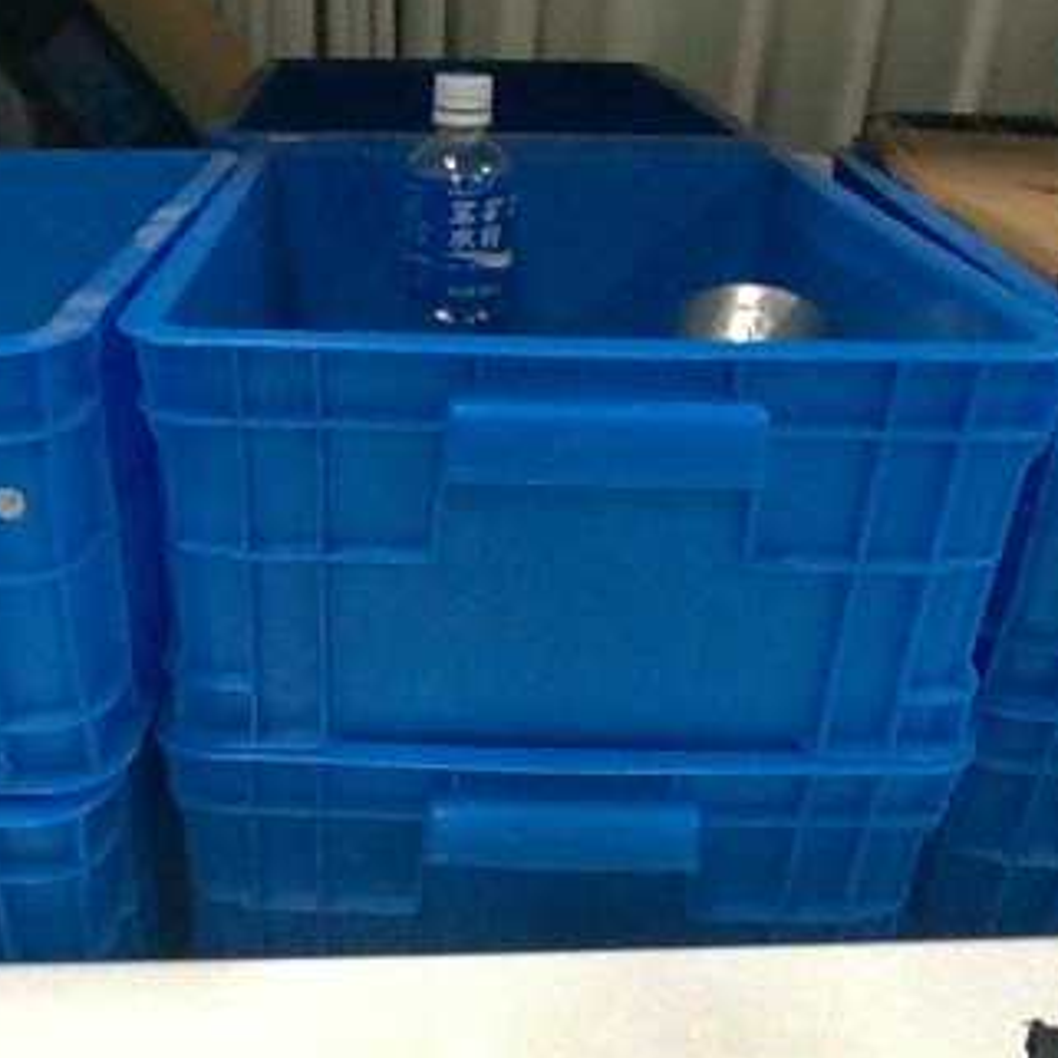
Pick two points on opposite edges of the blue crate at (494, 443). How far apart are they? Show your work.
True span ≈ 29.2 cm
Opposite edges: (158, 441), (1038, 447)
Span in the image = √((1038 - 158)² + (447 - 441)²) = 880 px
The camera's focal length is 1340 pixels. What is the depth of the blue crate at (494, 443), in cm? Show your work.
Distance = focal length · true span / span in the image = 1340 · 29.2 / 880 = 44.5 cm
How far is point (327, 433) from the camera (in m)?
0.435
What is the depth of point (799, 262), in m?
0.713
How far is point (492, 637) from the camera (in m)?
0.476
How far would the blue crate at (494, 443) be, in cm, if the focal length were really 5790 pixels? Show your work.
Distance = focal length · true span / span in the image = 5790 · 29.2 / 880 = 192.1 cm
